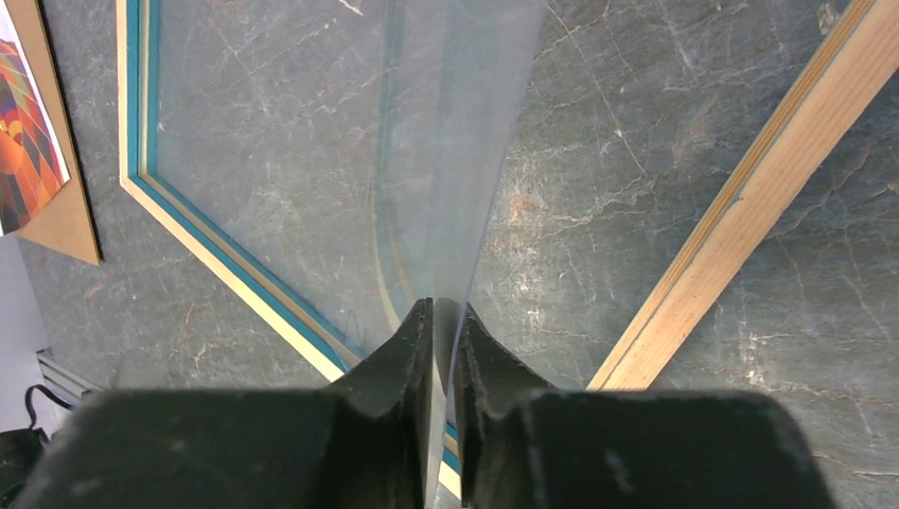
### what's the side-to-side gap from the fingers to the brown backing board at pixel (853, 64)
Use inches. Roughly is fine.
5 inches right.

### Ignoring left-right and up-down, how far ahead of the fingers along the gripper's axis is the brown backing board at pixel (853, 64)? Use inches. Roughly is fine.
Roughly 2 inches.

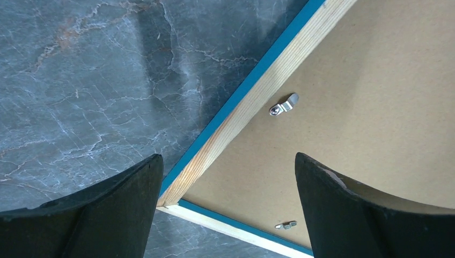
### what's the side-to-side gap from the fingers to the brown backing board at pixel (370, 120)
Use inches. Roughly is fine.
4 inches right.

